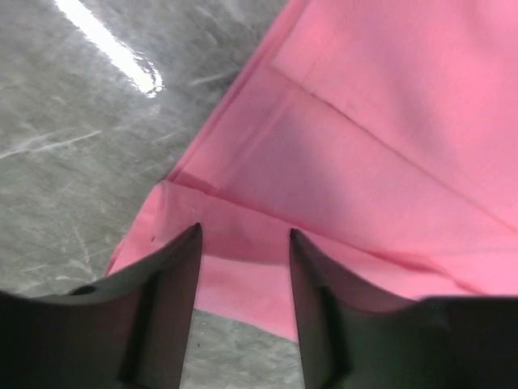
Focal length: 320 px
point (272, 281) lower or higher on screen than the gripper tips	Lower.
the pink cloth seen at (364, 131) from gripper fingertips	8.0 cm.
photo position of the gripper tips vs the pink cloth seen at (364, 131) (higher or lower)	Lower.
